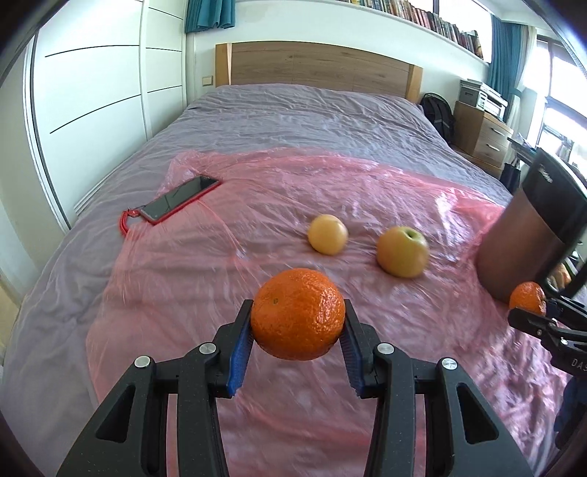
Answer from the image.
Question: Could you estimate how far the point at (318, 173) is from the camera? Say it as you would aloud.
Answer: Thirty-nine centimetres

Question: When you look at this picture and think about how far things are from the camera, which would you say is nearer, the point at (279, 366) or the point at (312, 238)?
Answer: The point at (279, 366)

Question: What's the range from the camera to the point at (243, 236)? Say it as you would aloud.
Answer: Twenty-eight centimetres

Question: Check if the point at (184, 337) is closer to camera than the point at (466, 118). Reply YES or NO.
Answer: YES

